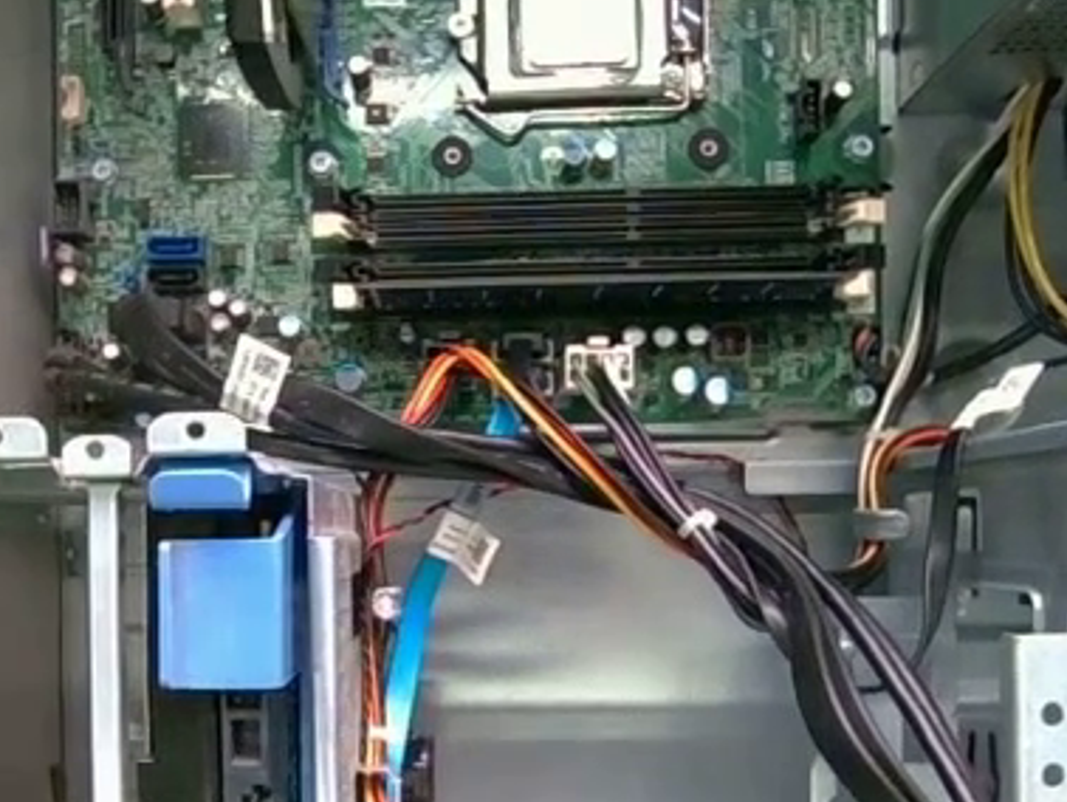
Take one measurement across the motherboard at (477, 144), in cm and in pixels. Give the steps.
True size ≈ 24.3 cm
Endpoints: (60, 144), (882, 144)
Apparent size = 882 - 60 = 822 px
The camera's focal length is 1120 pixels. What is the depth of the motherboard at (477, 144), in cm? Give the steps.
Distance from the camera = focal length × true size / apparent size = 1120 × 24.3 / 822 = 33.1 cm
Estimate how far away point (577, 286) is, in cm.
30.5
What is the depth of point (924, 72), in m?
0.32
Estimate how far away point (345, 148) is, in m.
0.33
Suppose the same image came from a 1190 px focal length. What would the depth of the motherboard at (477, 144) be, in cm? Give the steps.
Distance from the camera = focal length × true size / apparent size = 1190 × 24.3 / 822 = 35.2 cm
